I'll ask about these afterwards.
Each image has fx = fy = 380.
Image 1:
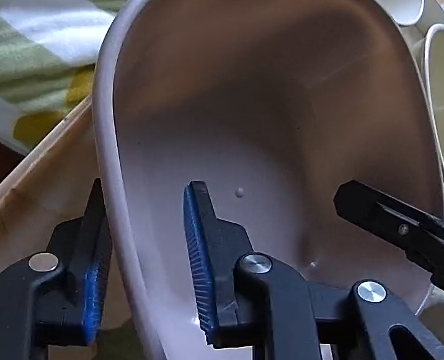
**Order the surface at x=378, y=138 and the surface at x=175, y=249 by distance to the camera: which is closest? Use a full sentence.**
In the depth comparison of the surface at x=378, y=138 and the surface at x=175, y=249, the closer one is the surface at x=175, y=249.

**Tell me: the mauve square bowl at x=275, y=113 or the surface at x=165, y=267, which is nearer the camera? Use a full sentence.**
Of the mauve square bowl at x=275, y=113 and the surface at x=165, y=267, the shallower in depth is the surface at x=165, y=267.

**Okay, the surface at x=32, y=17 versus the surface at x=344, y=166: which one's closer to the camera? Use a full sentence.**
Checking the surface at x=32, y=17 against the surface at x=344, y=166, the one with less depth is the surface at x=344, y=166.

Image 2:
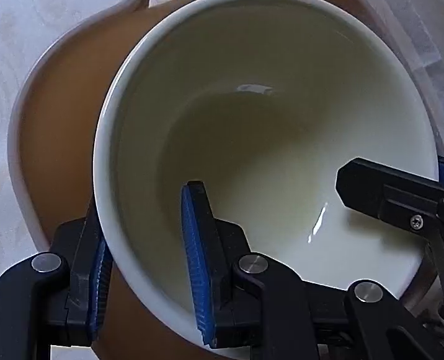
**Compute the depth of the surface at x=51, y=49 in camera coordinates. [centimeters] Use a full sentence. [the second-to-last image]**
The distance from the camera to the surface at x=51, y=49 is 31.6 cm.

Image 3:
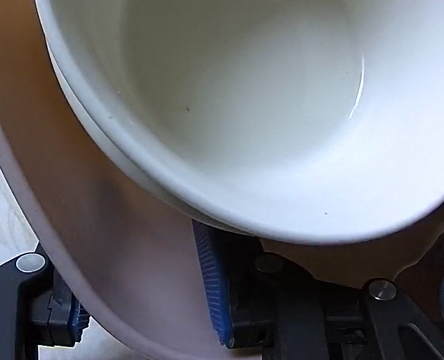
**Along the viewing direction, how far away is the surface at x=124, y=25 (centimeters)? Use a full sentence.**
The estimated depth of the surface at x=124, y=25 from the camera is 11.0 cm.

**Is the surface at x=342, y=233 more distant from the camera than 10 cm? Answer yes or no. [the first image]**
Yes

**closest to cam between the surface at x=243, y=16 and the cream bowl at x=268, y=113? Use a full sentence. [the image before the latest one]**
Measured from the camera, the closer of the surface at x=243, y=16 and the cream bowl at x=268, y=113 is the surface at x=243, y=16.

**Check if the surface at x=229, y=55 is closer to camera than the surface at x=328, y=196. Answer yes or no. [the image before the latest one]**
Yes

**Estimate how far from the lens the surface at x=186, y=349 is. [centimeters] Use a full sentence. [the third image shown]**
Along the camera's viewing axis, the surface at x=186, y=349 is 8.2 cm out.

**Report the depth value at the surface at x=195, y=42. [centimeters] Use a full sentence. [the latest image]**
The surface at x=195, y=42 lies at roughly 11.9 cm from the camera.

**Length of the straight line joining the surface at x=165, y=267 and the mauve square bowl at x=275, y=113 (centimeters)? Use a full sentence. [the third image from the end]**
As the crow flies, the surface at x=165, y=267 to the mauve square bowl at x=275, y=113 is 8.3 cm.

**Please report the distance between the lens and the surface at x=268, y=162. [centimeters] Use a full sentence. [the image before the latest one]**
Along the camera's viewing axis, the surface at x=268, y=162 is 15.8 cm out.

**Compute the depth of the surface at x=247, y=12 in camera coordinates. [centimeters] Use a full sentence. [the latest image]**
The estimated depth of the surface at x=247, y=12 from the camera is 12.3 cm.

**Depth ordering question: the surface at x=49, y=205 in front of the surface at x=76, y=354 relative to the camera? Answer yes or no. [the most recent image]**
Yes

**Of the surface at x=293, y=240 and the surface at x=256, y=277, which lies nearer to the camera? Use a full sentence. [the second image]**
Of the surface at x=293, y=240 and the surface at x=256, y=277, nearest the camera position is the surface at x=256, y=277.

